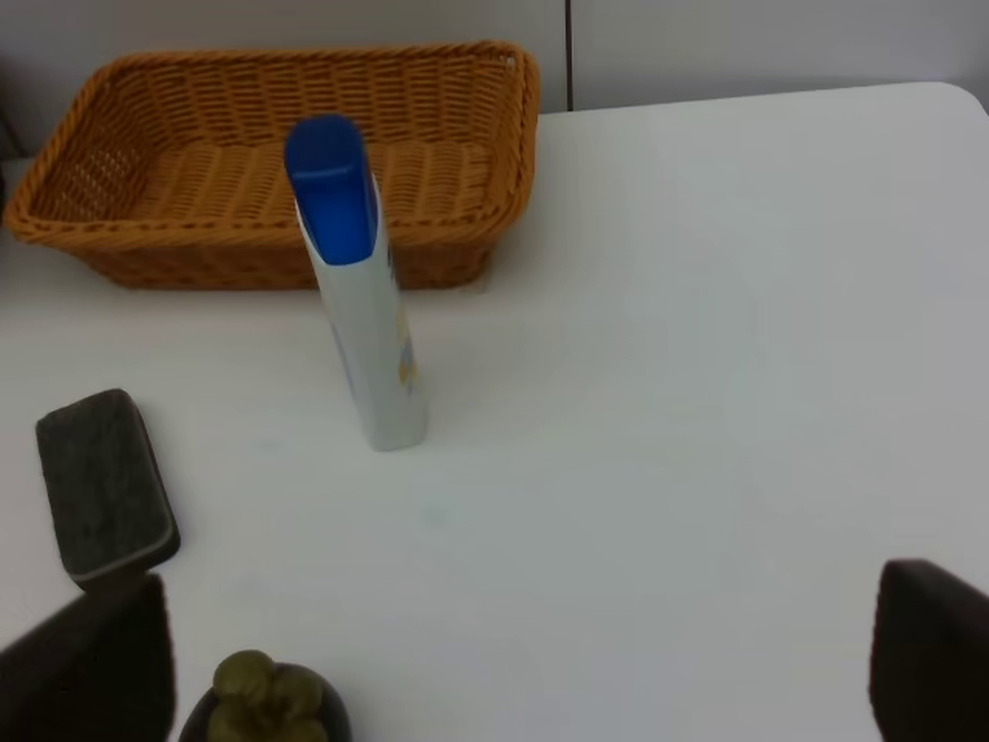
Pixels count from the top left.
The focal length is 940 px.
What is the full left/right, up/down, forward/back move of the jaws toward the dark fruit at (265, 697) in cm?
Left: 7.7 cm, then down: 15.3 cm, then forward: 15.8 cm.
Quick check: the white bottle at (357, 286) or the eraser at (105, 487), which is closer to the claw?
The white bottle.
